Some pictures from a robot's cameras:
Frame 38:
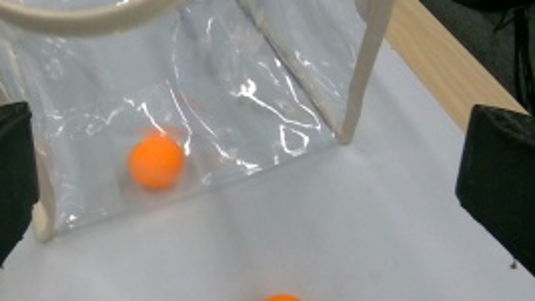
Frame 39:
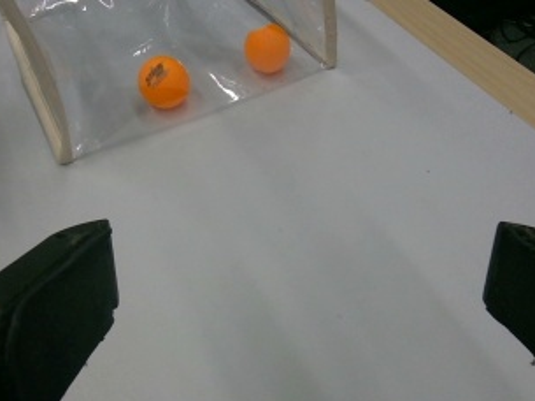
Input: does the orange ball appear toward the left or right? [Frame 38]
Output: left
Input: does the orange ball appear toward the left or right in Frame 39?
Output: left
